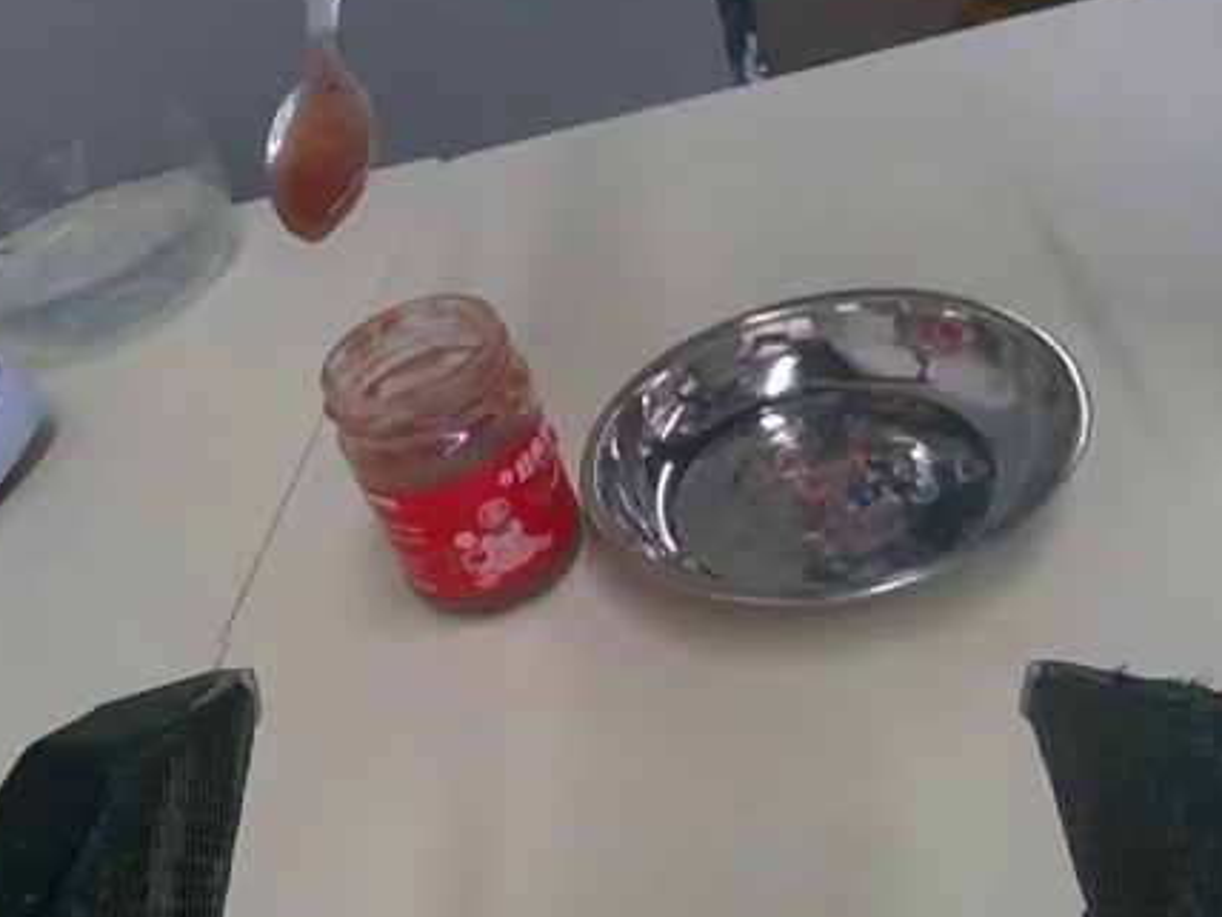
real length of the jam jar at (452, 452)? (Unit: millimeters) Around 91 millimeters.
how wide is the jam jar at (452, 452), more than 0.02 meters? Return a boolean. True
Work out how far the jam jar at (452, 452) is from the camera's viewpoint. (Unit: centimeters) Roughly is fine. Around 30 centimeters.
